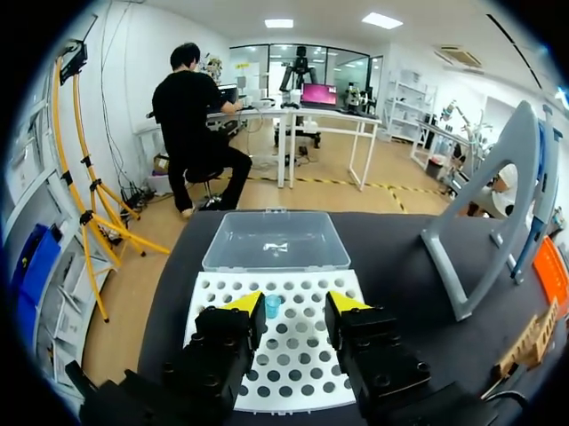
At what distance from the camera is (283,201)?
1.63 metres

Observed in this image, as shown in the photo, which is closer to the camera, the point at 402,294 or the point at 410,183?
the point at 402,294

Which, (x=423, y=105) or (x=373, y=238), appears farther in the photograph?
(x=423, y=105)

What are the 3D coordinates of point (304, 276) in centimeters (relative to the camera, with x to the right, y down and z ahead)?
(0.8, 4.2, 14.2)

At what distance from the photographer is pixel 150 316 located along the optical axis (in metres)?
0.15

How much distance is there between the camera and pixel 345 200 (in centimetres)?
168.2

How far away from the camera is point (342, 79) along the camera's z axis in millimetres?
4120

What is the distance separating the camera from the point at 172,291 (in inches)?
7.15

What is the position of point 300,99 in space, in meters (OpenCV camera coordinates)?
(0.061, -1.195, 1.563)

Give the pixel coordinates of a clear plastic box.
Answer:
[276,242]

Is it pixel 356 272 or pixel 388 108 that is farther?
pixel 388 108

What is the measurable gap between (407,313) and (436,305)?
2.08 inches

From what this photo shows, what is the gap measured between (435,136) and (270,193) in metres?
2.65

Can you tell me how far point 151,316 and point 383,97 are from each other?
507.6cm

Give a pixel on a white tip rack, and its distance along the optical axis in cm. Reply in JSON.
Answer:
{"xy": [214, 297], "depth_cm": 12.6}

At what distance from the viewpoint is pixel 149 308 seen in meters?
0.79

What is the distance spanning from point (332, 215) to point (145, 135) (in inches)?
84.15

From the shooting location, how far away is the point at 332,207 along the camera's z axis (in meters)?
1.59

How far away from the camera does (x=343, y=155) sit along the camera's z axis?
8.245 feet
